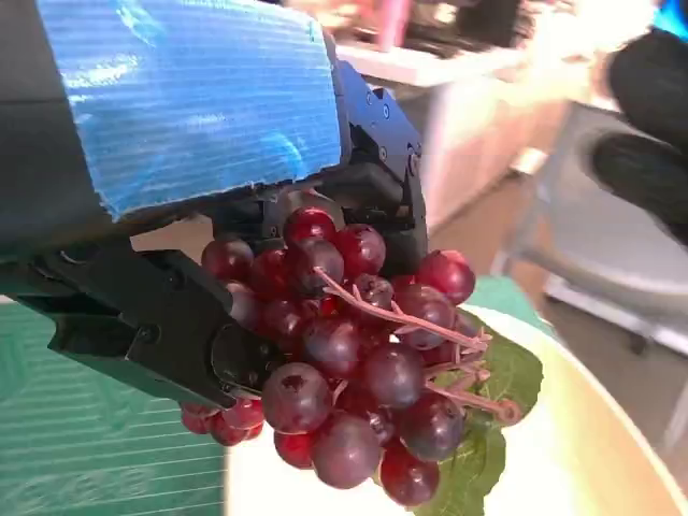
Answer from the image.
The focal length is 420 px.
Question: What's the spatial distance between point (143, 435) and point (575, 460)? (in meters) Just the number.
Answer: 0.293

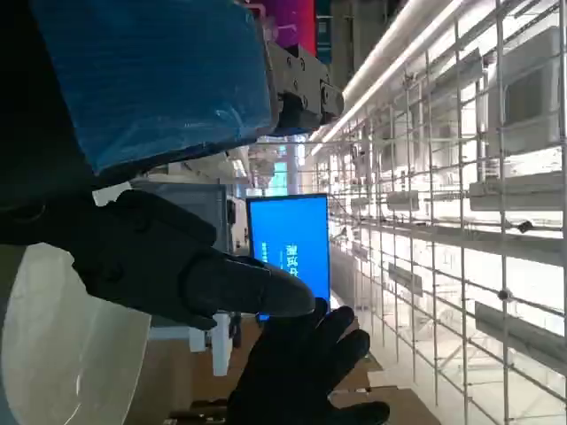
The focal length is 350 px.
Question: What's the spatial distance between the plate at (66, 355) and point (128, 356)? (in meters) Just the number.
Answer: 0.080

